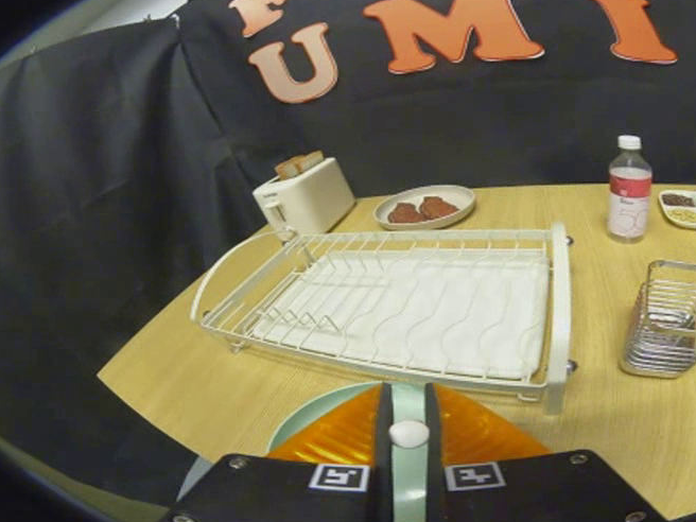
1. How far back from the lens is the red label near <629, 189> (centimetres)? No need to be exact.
36 centimetres
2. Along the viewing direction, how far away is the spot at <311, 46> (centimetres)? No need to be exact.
78 centimetres
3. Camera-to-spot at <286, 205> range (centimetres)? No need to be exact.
74 centimetres
